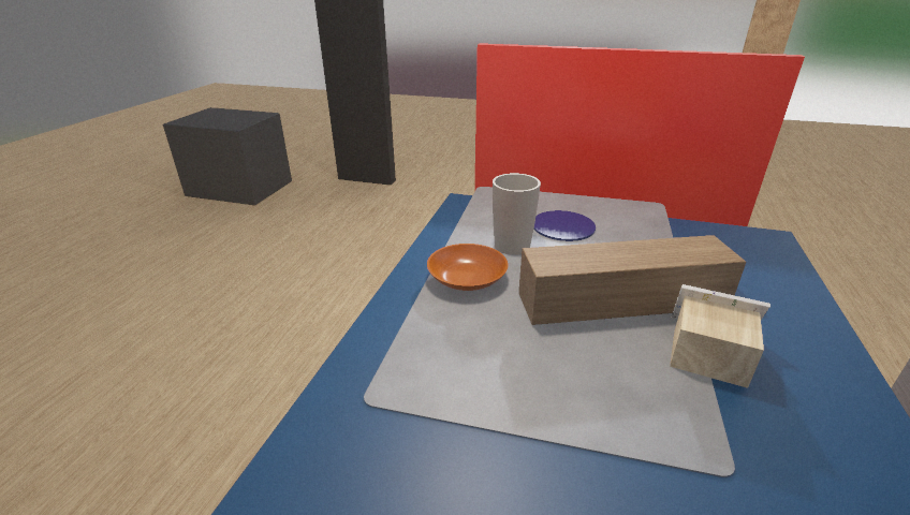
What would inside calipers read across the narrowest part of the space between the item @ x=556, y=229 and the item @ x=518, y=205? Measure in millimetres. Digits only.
33
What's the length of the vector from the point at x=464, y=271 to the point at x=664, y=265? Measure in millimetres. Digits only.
253
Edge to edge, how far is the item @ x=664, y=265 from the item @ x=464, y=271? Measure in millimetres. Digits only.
21
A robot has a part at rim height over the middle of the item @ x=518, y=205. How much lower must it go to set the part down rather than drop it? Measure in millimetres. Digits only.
100
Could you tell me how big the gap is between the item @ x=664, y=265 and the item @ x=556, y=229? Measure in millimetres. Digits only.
126
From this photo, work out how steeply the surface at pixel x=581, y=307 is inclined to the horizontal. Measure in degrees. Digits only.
90
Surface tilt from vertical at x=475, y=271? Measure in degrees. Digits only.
89
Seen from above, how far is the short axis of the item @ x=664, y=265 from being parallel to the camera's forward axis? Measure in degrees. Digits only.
7
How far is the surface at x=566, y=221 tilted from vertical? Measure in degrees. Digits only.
90
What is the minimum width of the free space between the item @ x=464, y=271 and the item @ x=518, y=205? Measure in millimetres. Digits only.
31
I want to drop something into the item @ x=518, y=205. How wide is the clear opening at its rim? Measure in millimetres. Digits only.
61
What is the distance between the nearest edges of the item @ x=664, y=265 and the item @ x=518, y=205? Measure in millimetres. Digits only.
91
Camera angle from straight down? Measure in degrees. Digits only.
59
